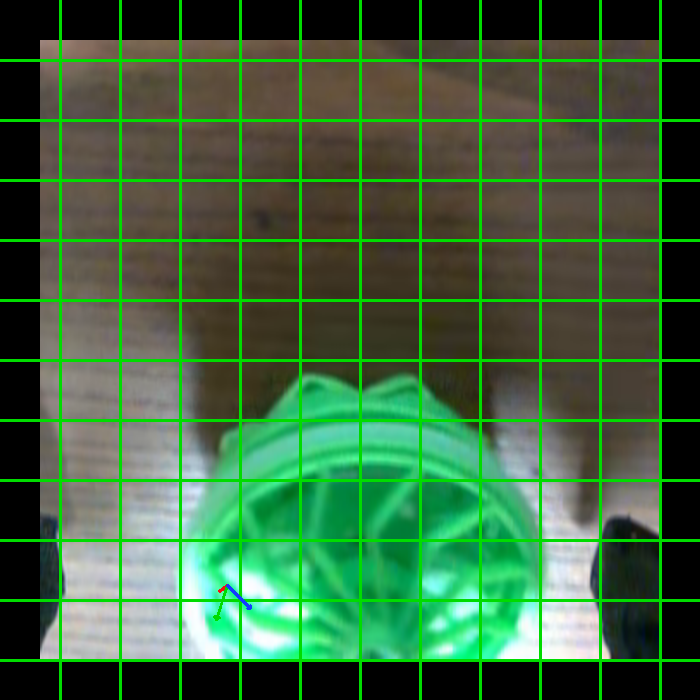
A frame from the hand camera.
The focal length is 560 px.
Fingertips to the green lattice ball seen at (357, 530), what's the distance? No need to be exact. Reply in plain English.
About 27mm.
